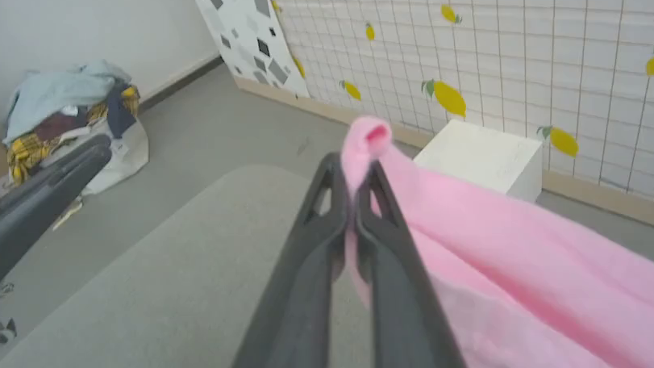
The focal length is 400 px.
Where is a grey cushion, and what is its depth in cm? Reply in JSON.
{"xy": [123, 357], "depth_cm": 43.1}
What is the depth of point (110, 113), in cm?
139.4
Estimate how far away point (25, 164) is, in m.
1.270
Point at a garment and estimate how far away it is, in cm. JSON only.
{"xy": [52, 90], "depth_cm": 130.4}
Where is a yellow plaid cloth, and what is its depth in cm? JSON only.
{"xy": [27, 152], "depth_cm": 127.1}
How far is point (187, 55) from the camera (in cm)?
199.8
